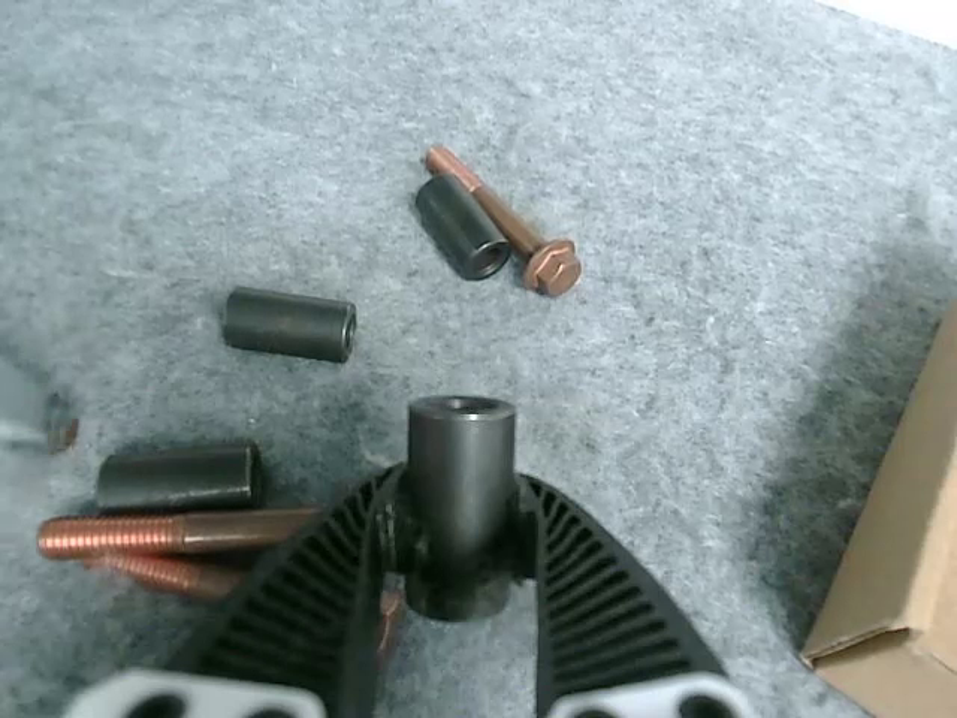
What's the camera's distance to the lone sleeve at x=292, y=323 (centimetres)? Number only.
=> 18.3
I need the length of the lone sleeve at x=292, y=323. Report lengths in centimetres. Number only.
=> 3.5
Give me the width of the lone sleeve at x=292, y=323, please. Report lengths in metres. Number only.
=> 0.017
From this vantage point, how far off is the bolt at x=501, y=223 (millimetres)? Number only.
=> 219
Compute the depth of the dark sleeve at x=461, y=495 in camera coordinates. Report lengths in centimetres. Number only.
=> 11.3
